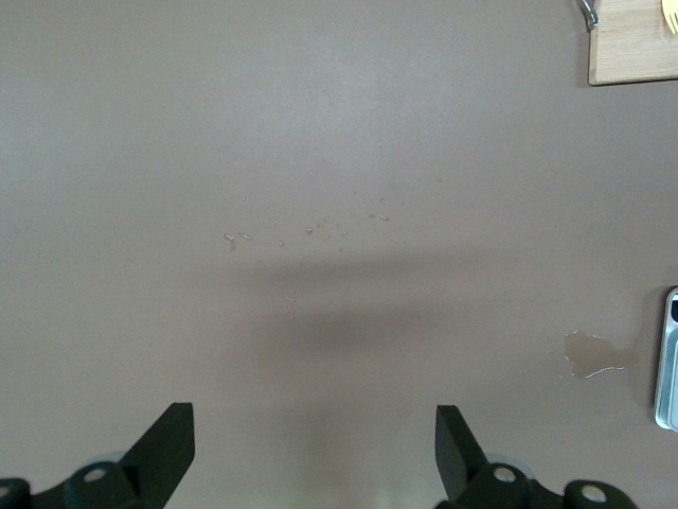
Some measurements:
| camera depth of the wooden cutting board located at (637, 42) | 0.469 m |
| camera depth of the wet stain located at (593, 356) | 0.558 m |
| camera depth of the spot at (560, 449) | 0.589 m |
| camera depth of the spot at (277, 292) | 0.556 m |
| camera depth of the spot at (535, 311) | 0.547 m |
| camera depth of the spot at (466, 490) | 0.100 m |
